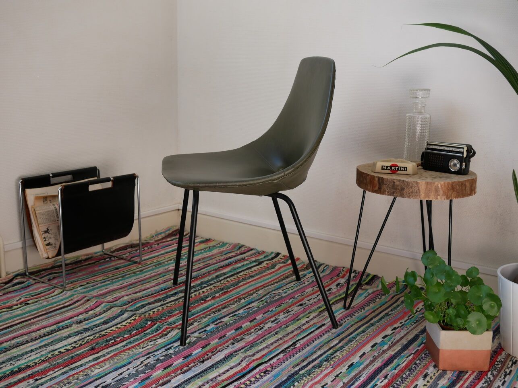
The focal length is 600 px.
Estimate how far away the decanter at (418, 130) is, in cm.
196.8
